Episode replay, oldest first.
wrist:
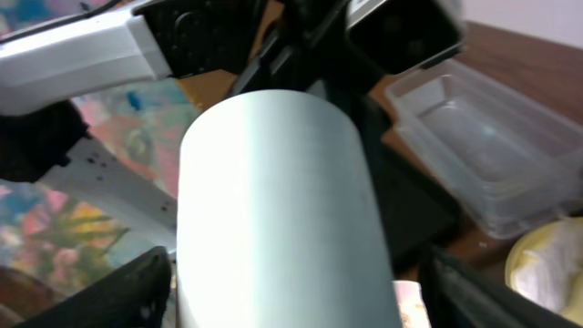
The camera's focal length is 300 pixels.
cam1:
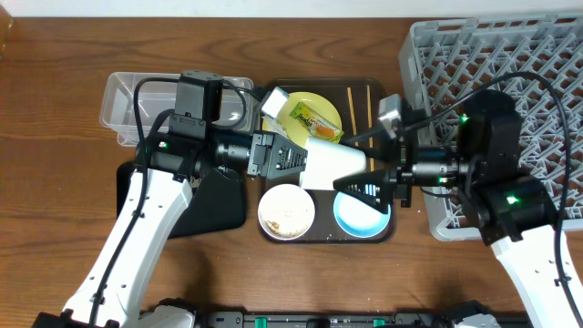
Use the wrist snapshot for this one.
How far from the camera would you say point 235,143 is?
0.091 meters, roughly.
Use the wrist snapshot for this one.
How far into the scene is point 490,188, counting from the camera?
Roughly 0.342 meters.
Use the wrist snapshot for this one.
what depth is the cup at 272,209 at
Its depth is about 0.079 meters.
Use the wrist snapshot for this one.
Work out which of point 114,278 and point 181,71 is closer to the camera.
Pretty sure it's point 114,278.
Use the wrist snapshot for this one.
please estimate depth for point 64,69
Around 0.247 meters.
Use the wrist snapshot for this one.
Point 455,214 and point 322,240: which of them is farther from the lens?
Point 455,214, by depth.
